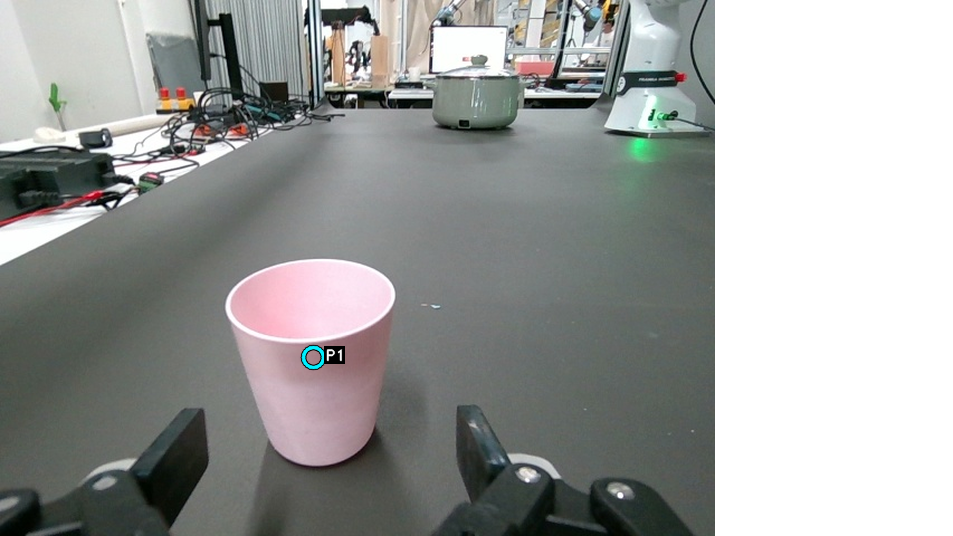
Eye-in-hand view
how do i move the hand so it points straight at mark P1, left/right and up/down left by 0.8 cm and up by 2.9 cm
